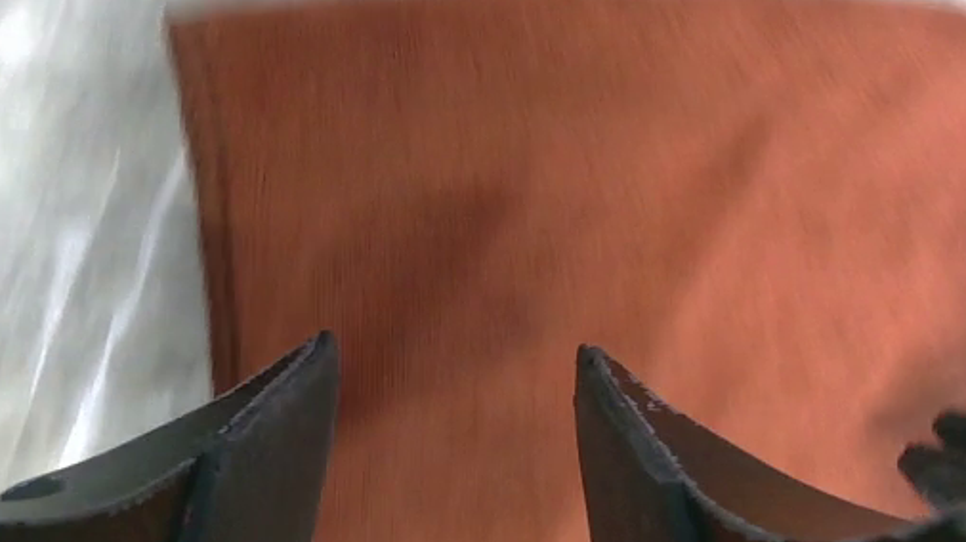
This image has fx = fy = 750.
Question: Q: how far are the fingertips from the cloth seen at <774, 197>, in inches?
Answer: 4.5 inches

